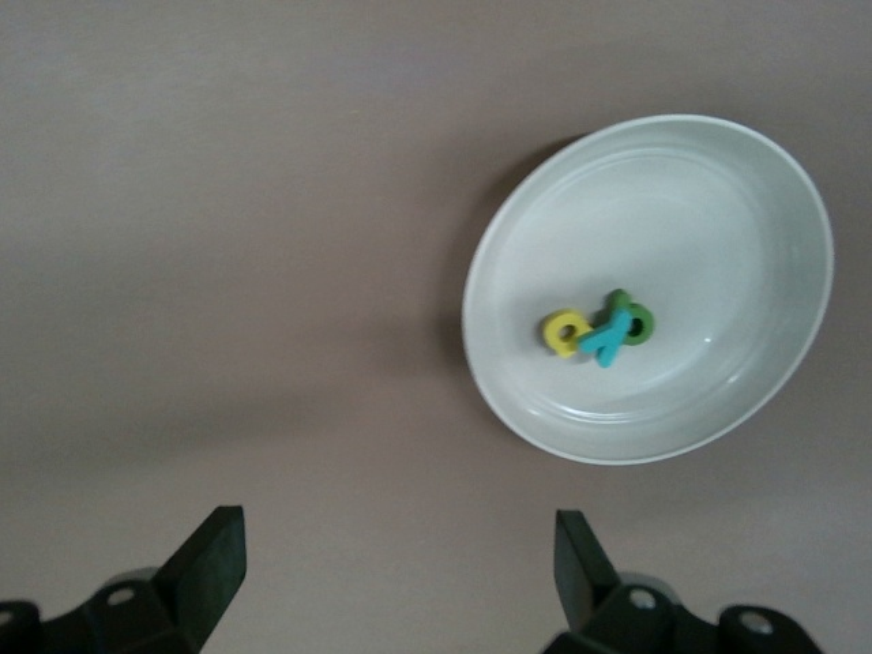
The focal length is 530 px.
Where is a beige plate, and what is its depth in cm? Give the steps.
Position in the image: (765, 176)
Edges: (473, 377), (822, 202)
Size in the image = √((822 − 473)² + (377 − 202)²) = 390 px
Actual size ≈ 19.8 cm
Depth = focal length × actual size / size in the image = 530 × 19.8 / 390 = 26.9 cm
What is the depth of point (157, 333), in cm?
29.8
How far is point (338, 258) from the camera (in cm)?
28.7
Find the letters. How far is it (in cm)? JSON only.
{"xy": [602, 331], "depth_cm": 29.1}
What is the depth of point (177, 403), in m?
0.317
